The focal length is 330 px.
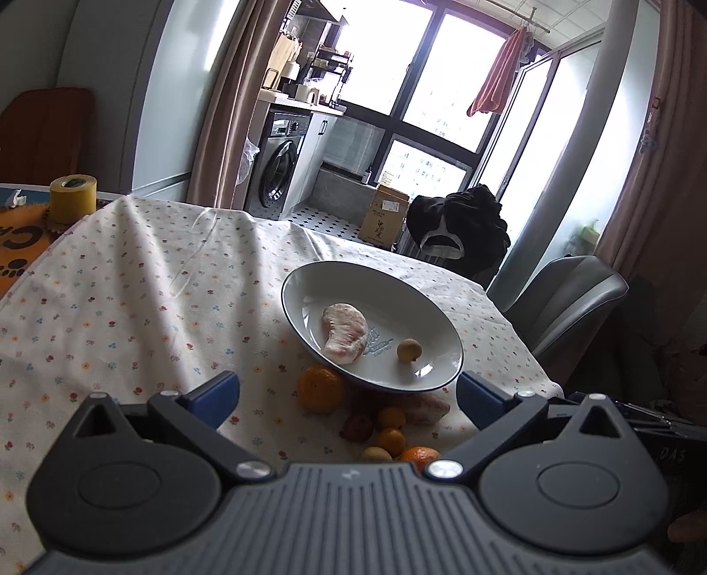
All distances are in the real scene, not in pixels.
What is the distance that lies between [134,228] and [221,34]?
2.995 feet

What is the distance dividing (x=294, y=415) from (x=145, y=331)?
0.153m

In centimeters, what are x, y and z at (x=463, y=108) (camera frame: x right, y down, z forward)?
(98.6, -159.9, 236.8)

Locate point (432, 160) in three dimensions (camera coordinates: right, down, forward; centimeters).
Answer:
(75.3, -120.1, 269.3)

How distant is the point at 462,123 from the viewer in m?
2.439

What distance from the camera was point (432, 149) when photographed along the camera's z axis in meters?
2.600

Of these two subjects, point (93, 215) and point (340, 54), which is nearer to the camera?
point (93, 215)

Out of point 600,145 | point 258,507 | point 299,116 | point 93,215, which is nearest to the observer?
point 258,507

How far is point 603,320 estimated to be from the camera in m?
1.087

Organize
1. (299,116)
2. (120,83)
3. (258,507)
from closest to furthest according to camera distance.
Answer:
(258,507)
(120,83)
(299,116)

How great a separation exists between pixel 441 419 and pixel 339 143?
2.901 meters

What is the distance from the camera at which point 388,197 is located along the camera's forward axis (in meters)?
2.479

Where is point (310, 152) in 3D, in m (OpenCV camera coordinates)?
(-0.288, -1.093, 2.344)

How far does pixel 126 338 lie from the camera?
0.241 m

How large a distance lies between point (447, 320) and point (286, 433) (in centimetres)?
24.2

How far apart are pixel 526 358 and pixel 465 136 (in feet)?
8.580

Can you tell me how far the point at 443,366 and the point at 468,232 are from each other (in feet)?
3.396

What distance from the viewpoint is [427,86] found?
2.342m

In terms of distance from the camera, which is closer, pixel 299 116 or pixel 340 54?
pixel 299 116

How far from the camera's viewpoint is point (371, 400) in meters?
0.273

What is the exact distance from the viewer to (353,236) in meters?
2.618

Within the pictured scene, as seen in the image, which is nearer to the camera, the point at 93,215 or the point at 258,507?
the point at 258,507

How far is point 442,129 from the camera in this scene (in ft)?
8.233
